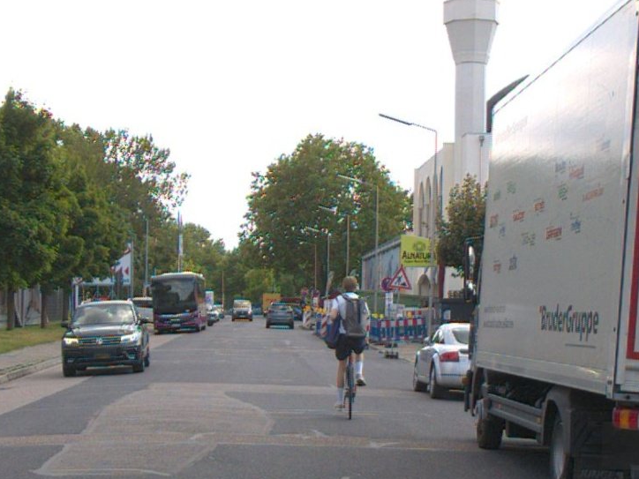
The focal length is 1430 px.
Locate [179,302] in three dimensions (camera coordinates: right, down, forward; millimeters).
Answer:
(-7846, 3324, 79471)

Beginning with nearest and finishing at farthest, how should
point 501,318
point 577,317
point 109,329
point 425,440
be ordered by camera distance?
point 577,317, point 501,318, point 425,440, point 109,329

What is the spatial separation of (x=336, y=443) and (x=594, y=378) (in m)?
5.80

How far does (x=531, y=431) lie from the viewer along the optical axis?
48.2 ft

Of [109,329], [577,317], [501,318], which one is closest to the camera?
[577,317]

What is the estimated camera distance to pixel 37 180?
177 ft

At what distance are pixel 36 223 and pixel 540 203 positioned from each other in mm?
41327

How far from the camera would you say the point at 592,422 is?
1146 centimetres

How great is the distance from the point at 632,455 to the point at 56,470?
17.7 feet

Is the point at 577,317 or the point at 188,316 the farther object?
the point at 188,316

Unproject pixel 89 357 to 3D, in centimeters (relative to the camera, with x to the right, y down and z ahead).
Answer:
(-529, 260, 3261)

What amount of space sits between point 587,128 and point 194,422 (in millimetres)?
7854

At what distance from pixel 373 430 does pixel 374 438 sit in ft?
3.27

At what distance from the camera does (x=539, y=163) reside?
1318 cm

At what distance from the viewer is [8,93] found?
5298 cm

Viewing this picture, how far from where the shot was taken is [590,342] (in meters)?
10.7

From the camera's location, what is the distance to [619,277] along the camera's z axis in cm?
994

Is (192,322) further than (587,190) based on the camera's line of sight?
Yes

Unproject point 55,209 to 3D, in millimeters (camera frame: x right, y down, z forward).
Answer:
(-10084, -1103, 54189)

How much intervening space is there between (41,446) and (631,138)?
7751 mm

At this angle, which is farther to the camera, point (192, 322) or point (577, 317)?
point (192, 322)

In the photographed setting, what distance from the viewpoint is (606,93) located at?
33.7 ft

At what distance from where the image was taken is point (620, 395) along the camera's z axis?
384 inches
